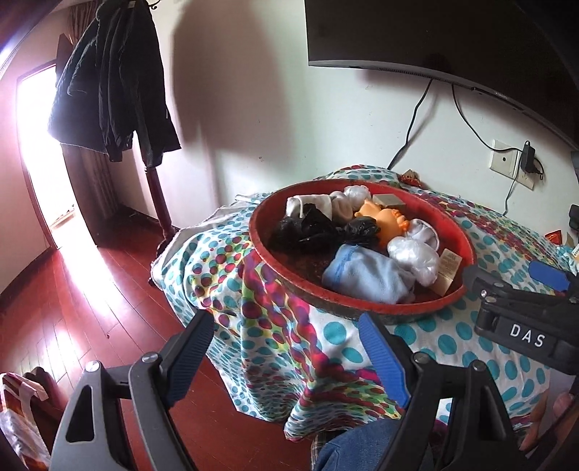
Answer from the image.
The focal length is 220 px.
Question: whats closer to the camera the orange toy at pixel (384, 217) or the stand at pixel (158, 202)
Answer: the orange toy

Question: Can you measure the stand at pixel (158, 202) to the point at (325, 236)? Answer in inches.
Answer: about 37.3 inches

Question: what depth is the round red tray at pixel (361, 305) at
Answer in inches.
Answer: about 6.7 inches

Question: distance camera the light blue cloth at pixel (365, 272)
Answer in inches.
Answer: about 8.2 inches

